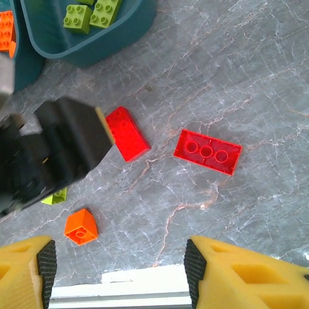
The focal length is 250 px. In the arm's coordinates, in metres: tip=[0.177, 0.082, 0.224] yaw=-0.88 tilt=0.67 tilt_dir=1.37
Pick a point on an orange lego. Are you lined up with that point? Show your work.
Orange lego: at (81, 226)
Spot straight below the gripper: (203, 191)
Error right in the image ≈ -0.144 m
Error up in the image ≈ -0.048 m
Image right, in the arm's axes = (cos(yaw), sin(yaw)) = (cos(-0.88), sin(-0.88)) = (0.637, -0.771)
Image up, in the arm's axes = (-sin(yaw), cos(yaw)) = (0.771, 0.637)
Move = error right · image right + error up · image up = -0.144 · (0.637, -0.771) + (-0.048) · (0.771, 0.637) = (-0.129, 0.080) m
Target = tip + move = (0.177, 0.082) + (-0.129, 0.080) = (0.048, 0.162) m
Distance to move = √((-0.129)² + 0.080²) = 0.152 m
Lined up (within 0.02 m)? 0.152 ≥ 0.02, so no
